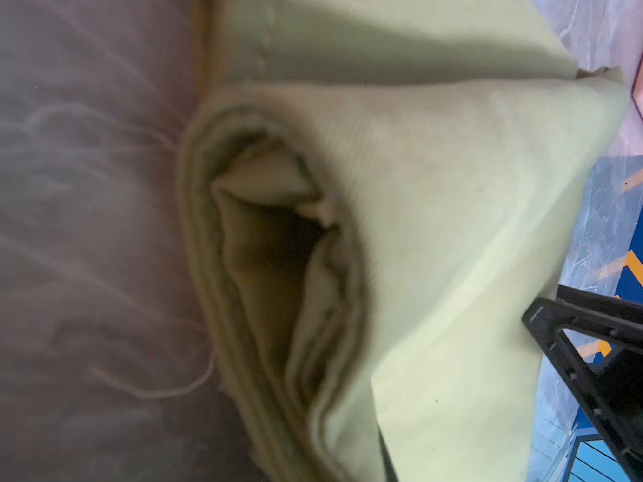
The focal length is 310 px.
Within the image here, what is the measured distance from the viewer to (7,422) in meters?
0.054

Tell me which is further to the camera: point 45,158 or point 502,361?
point 502,361

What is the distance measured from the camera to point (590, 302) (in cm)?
16.7

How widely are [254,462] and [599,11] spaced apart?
0.268 m

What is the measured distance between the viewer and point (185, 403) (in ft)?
0.233

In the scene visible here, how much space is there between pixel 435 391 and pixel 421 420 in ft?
0.038

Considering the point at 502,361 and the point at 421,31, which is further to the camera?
the point at 502,361

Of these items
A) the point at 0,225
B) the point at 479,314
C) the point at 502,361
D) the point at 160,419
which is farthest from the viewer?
the point at 502,361

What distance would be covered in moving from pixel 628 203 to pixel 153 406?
1.834ft

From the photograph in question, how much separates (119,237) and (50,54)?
26 mm

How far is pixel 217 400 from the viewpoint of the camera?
0.248 feet

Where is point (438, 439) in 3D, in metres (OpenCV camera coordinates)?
(0.051, 0.080, 0.130)

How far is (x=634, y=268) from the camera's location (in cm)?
53.6

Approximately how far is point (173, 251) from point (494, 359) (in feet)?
0.484

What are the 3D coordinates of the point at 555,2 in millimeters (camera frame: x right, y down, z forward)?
(106, -101, 135)

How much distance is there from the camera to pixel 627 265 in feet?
1.787

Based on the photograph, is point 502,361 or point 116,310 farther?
point 502,361

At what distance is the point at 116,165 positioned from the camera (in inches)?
2.13

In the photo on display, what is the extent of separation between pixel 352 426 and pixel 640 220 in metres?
0.749

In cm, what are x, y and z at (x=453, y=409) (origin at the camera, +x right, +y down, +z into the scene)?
(5.8, 6.9, 13.1)

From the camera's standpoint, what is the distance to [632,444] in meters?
0.122

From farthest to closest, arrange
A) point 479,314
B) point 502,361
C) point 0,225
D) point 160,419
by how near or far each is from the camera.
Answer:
point 502,361 > point 479,314 > point 160,419 > point 0,225

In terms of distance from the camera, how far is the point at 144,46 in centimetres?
5.3
